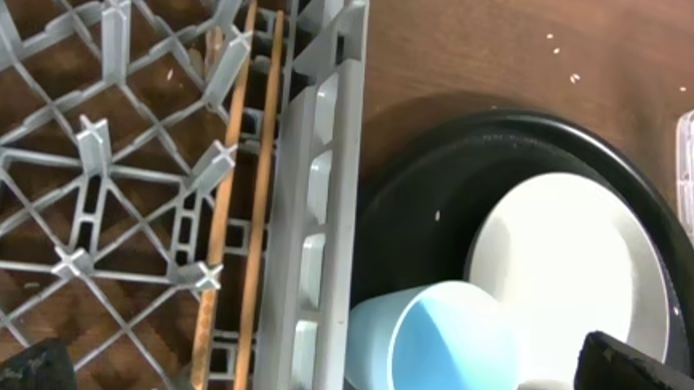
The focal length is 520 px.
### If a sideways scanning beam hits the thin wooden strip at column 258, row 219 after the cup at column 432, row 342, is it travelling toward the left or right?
left

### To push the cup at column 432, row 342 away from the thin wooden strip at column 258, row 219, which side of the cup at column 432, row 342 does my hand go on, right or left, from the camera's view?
left

